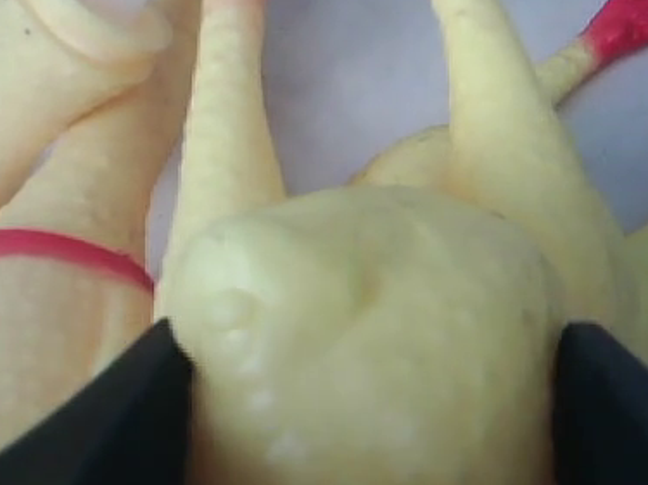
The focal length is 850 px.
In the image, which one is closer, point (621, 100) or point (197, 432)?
point (197, 432)

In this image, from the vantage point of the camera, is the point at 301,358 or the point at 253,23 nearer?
the point at 301,358

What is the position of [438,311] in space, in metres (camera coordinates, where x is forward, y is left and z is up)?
(0.100, -0.013, -0.008)

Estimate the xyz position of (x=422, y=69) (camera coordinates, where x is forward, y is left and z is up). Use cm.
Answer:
(28.4, -3.3, 5.9)

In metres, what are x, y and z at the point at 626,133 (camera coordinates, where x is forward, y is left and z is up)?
(0.263, -0.096, 0.034)

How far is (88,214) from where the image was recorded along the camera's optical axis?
18.9 centimetres

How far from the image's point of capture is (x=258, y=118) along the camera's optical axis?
178 mm

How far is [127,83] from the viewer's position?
199 millimetres

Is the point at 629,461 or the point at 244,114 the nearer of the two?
the point at 629,461

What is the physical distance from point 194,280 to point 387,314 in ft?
0.077

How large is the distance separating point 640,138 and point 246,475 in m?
0.205

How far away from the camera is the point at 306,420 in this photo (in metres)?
0.095

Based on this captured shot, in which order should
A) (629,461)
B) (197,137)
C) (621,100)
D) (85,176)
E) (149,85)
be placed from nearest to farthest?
(629,461), (197,137), (85,176), (149,85), (621,100)

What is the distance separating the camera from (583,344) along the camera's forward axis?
10.8 centimetres

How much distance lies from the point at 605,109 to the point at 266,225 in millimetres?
195

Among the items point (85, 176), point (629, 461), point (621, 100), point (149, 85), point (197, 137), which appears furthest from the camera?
point (621, 100)

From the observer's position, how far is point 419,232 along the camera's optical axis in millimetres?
109

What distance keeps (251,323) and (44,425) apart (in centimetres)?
2.3

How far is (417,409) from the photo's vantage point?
9.4 cm

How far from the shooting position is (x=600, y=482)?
3.90 inches

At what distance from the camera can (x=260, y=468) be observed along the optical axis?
0.096 meters

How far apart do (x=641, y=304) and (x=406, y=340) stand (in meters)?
0.134
